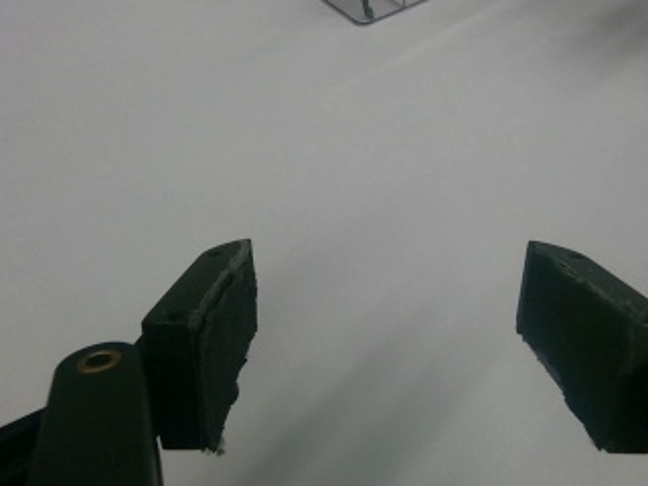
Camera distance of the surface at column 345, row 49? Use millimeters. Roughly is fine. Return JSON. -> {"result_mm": 297}
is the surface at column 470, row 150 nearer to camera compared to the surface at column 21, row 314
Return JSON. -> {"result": false}
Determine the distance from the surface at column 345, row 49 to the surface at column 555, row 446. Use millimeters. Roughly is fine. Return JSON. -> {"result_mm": 260}
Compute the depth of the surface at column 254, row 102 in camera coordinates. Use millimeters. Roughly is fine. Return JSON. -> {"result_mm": 265}
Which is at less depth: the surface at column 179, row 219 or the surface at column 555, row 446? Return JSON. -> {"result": "surface at column 555, row 446"}
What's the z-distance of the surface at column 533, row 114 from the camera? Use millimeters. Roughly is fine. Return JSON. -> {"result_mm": 268}
